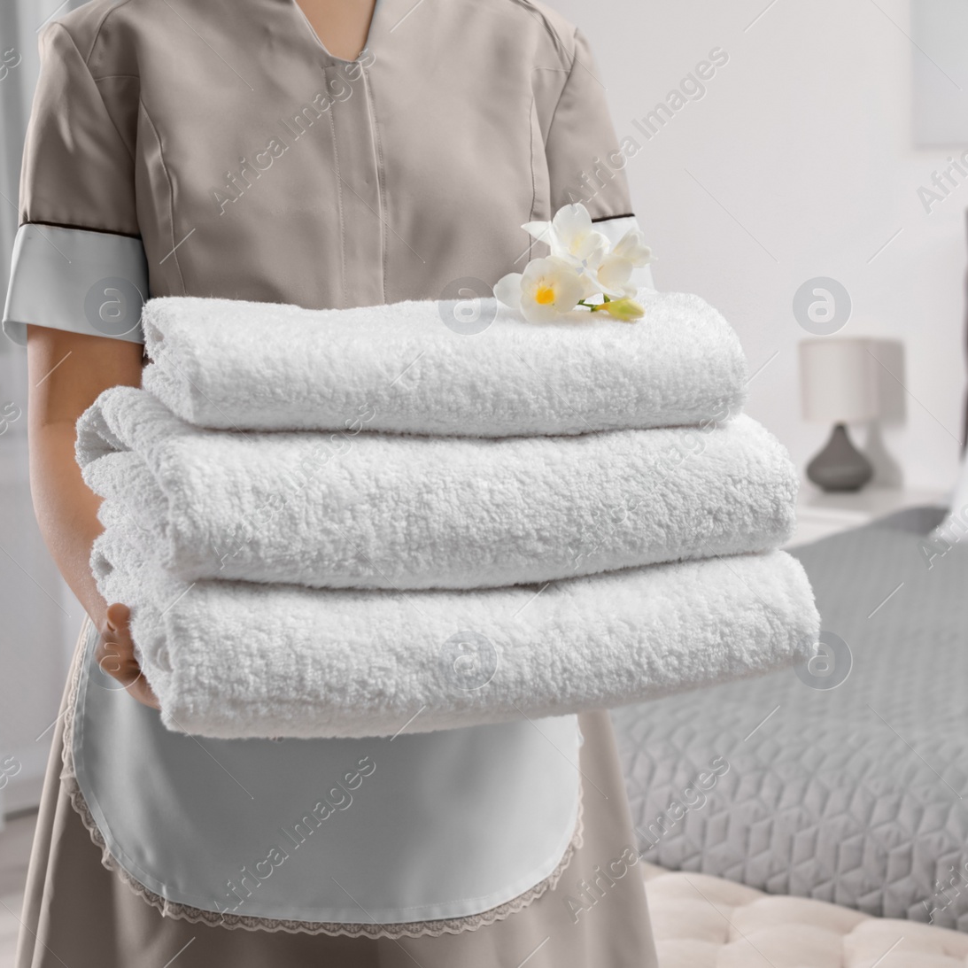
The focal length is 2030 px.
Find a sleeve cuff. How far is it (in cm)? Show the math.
Pixel: (76, 282)
Opposite edges: (11, 278), (147, 288)
Size in pixels = √((147 - 11)² + (288 - 278)²) = 136 px
Real size ≈ 9.2 cm
Depth = focal length · real size / size in pixels = 2030 · 9.2 / 136 = 137.3 cm
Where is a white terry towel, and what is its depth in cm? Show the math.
Pixel: (449, 646)
Opposite edges: (143, 658), (817, 630)
Size in pixels = √((817 - 143)² + (658 - 630)²) = 675 px
Real size ≈ 41.1 cm
Depth = focal length · real size / size in pixels = 2030 · 41.1 / 675 = 123.6 cm
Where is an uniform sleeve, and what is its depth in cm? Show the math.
Pixel: (75, 210)
Opposite edges: (58, 23), (81, 332)
Size in pixels = √((81 - 58)² + (332 - 23)²) = 310 px
Real size ≈ 20.9 cm
Depth = focal length · real size / size in pixels = 2030 · 20.9 / 310 = 136.9 cm
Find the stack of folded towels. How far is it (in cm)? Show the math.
Pixel: (440, 514)
Opposite edges: (100, 509), (792, 521)
Size in pixels = √((792 - 100)² + (521 - 509)²) = 692 px
Real size ≈ 42.2 cm
Depth = focal length · real size / size in pixels = 2030 · 42.2 / 692 = 123.8 cm
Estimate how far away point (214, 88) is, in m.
1.412
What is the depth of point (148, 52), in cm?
137.9
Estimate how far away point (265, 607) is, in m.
1.196
